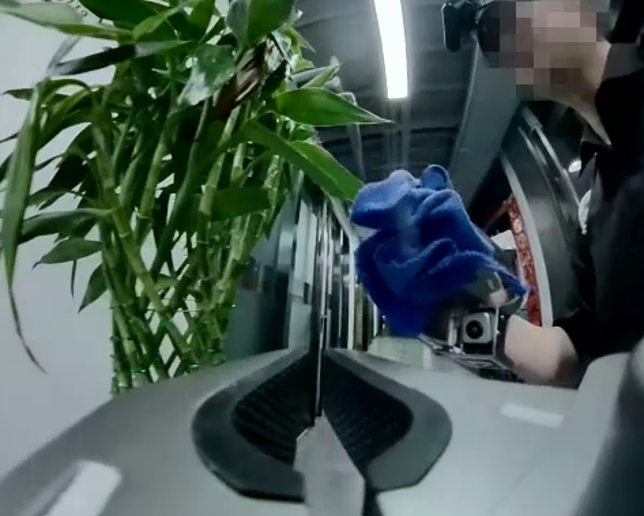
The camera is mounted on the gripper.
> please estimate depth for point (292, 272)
143.3 centimeters
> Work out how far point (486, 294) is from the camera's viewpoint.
18.1 centimeters
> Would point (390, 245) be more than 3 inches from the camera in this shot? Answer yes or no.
yes
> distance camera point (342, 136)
241.9 centimeters
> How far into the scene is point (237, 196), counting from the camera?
22.9 centimeters
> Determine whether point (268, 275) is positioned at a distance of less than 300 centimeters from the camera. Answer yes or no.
yes
